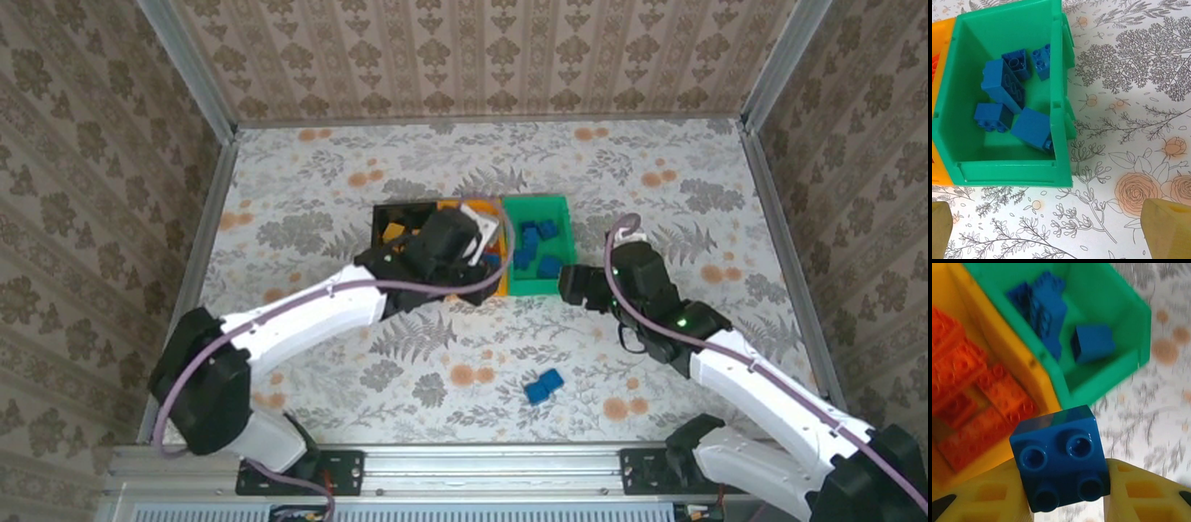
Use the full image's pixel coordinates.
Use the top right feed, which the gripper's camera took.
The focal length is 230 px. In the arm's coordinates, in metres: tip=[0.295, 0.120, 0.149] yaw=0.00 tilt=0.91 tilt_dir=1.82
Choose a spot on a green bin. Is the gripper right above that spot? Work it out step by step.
Green bin: at (1012, 176)
Spot straight below the gripper: (1090, 219)
Offset right in the picture ≈ -0.062 m
Offset up in the picture ≈ 0.037 m
Picture right, in the arm's axes = (cos(yaw), sin(yaw)) = (cos(0.00), sin(0.00)) = (1.000, 0.000)
Picture up, in the arm's axes = (-sin(yaw), cos(yaw)) = (0.000, 1.000)
Move = offset right * picture right + offset up * picture up = -0.062 * (1.000, 0.000) + 0.037 * (0.000, 1.000) = (-0.062, 0.037) m
Goal = tip + move = (0.295, 0.120) + (-0.062, 0.037) = (0.233, 0.157) m
Distance to move = sqrt((-0.062)^2 + 0.037^2) = 0.072 m
Lined up (within 0.02 m)? 0.072 >= 0.02, so no
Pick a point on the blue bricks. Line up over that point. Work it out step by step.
Blue bricks: at (1004, 95)
Spot straight below the gripper: (1090, 219)
Offset right in the picture ≈ -0.067 m
Offset up in the picture ≈ 0.117 m
Picture right, in the arm's axes = (cos(yaw), sin(yaw)) = (cos(0.00), sin(0.00)) = (1.000, 0.000)
Picture up, in the arm's axes = (-sin(yaw), cos(yaw)) = (0.000, 1.000)
Move = offset right * picture right + offset up * picture up = -0.067 * (1.000, 0.000) + 0.117 * (0.000, 1.000) = (-0.067, 0.117) m
Goal = tip + move = (0.295, 0.120) + (-0.067, 0.117) = (0.228, 0.237) m
Distance to move = sqrt((-0.067)^2 + 0.117^2) = 0.135 m
Lined up before moving (within 0.02 m)? 0.135 >= 0.02, so no
